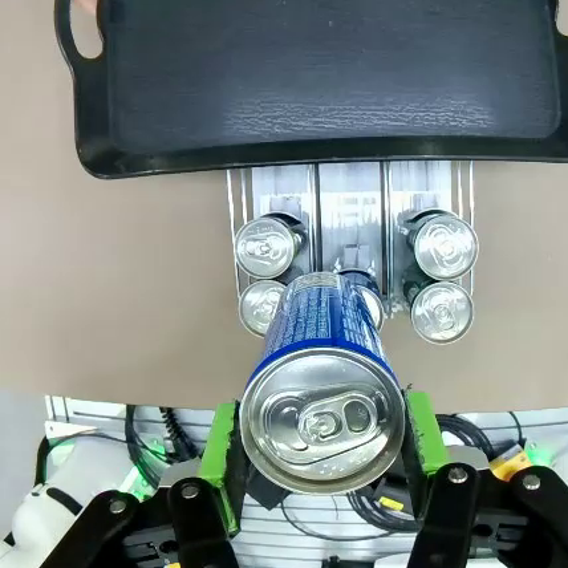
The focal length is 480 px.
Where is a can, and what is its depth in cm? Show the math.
Location: (267, 243)
Opposite edges: (235, 245), (301, 245)
Size in the image = 301 - 235 = 66 px
Physical size ≈ 5.6 cm
Depth = focal length * physical size / size in the image = 480 * 5.6 / 66 = 40.7 cm
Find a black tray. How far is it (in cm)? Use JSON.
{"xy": [226, 67], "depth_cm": 32.9}
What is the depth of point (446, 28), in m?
0.302
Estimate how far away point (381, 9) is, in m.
0.305
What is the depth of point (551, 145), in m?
0.304
